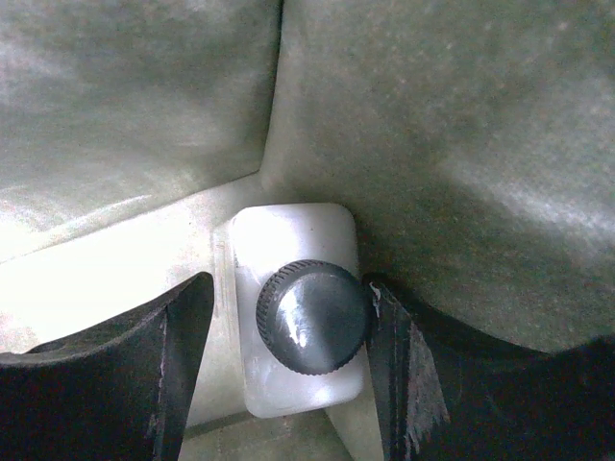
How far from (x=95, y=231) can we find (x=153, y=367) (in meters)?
0.20

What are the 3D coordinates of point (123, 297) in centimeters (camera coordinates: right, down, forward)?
(-12.8, 4.4, 26.1)

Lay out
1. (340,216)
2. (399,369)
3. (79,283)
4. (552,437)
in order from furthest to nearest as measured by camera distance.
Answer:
(79,283) → (340,216) → (399,369) → (552,437)

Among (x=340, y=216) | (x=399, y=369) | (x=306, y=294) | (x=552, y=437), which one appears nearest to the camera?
(x=552, y=437)

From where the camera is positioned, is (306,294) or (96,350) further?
(306,294)

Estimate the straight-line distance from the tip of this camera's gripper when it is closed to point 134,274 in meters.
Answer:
0.16

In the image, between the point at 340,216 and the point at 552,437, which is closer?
the point at 552,437

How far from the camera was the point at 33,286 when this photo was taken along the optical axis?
9.68 inches

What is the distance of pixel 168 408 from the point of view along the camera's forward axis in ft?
0.33

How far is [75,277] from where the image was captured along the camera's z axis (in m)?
0.25

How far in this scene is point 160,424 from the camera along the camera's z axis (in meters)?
0.10

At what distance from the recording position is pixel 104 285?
257 mm

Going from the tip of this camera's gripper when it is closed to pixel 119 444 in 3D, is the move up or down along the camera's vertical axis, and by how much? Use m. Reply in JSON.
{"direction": "down", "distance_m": 0.025}

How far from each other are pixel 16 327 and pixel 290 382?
212 millimetres

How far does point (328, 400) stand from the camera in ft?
0.46

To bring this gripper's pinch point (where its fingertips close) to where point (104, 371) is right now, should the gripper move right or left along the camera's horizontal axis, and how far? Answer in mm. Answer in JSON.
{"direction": "left", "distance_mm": 29}

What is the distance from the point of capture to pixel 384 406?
11.3cm

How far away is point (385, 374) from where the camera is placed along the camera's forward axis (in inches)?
4.42

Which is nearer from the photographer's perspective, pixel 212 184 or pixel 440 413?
pixel 440 413

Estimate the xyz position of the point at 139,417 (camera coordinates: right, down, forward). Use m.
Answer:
(-0.037, 0.041, 0.083)

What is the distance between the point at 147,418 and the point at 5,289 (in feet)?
0.73

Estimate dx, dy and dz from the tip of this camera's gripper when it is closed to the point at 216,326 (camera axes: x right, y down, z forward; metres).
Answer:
(-0.059, 0.051, 0.129)

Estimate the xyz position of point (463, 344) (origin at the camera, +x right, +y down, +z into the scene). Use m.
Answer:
(0.030, 0.021, 0.073)

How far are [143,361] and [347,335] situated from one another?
6.0 cm

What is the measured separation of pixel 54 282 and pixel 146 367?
21.0cm

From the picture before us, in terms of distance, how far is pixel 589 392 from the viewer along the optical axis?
0.124 feet

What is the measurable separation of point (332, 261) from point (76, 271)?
0.20 metres
